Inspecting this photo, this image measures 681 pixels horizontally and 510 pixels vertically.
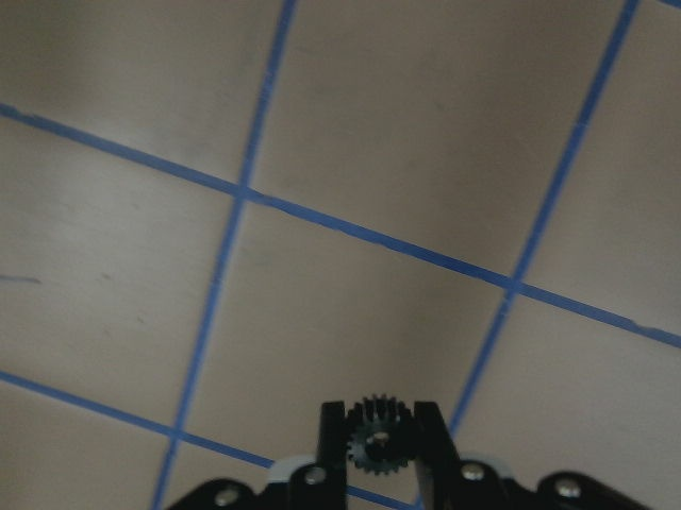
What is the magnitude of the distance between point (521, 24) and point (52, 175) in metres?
0.391

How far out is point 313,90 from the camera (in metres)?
0.385

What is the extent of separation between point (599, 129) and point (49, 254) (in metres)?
0.465

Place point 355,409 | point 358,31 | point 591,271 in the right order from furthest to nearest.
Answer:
point 591,271 → point 358,31 → point 355,409

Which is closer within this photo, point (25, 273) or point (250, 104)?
point (250, 104)

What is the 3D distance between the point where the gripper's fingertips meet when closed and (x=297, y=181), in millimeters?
274

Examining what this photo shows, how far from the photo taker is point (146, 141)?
40.0 cm

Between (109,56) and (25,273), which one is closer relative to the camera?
(109,56)

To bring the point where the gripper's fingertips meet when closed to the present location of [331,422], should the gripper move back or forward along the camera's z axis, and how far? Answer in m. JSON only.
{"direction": "back", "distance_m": 0.021}

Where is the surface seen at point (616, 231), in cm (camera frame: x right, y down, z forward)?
(22.2, -1.9, 40.0)

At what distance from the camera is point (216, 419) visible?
45.9 centimetres

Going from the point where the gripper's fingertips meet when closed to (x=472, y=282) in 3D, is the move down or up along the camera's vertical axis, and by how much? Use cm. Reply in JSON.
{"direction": "up", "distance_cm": 3.5}

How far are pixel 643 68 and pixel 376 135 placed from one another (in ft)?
0.673

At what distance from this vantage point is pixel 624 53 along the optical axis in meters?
0.367

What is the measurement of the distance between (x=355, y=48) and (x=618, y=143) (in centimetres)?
21.6

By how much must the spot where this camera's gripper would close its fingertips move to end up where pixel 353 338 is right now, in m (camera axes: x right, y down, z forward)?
(-0.002, 0.016, 0.273)

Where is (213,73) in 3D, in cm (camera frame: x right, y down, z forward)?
(-10.1, -14.1, 38.5)

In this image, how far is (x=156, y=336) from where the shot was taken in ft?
1.450

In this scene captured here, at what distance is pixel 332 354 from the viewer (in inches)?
17.25

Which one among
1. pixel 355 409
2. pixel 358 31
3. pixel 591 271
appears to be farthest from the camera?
pixel 591 271

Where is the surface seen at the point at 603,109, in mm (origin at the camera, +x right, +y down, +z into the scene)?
(200, -111, 378)

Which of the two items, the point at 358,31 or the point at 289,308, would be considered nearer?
the point at 358,31

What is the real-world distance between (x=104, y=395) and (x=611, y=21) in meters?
0.526

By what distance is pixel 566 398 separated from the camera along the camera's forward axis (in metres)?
0.438

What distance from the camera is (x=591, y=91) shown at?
1.230 ft

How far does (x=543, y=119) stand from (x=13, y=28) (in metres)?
0.419

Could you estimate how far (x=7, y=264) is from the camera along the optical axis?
43.2cm
